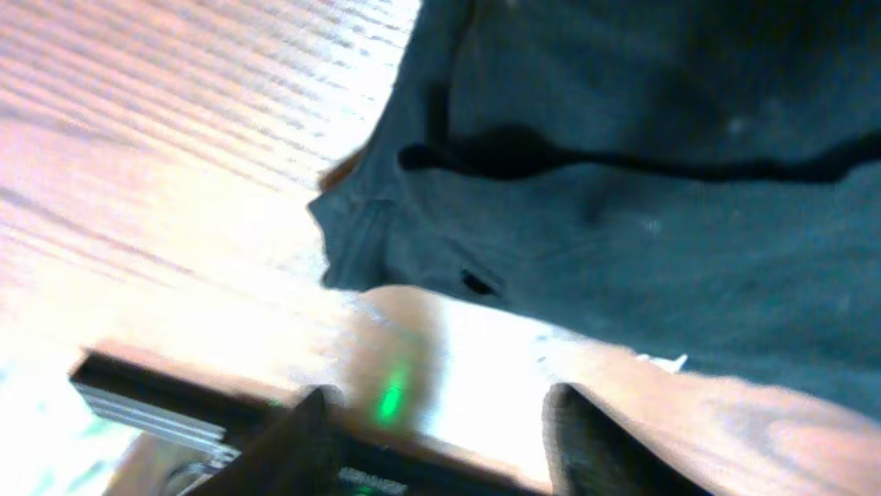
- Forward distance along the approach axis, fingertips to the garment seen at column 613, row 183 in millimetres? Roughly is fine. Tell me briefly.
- Still 34 mm.
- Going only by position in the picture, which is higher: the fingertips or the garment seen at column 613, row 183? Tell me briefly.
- The garment seen at column 613, row 183 is higher in the picture.
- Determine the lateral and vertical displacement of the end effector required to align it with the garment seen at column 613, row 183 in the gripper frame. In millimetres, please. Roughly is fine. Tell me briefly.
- Shift 42 mm right and 39 mm up.
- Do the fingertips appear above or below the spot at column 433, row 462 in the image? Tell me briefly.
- In the image, the fingertips are above the spot at column 433, row 462.
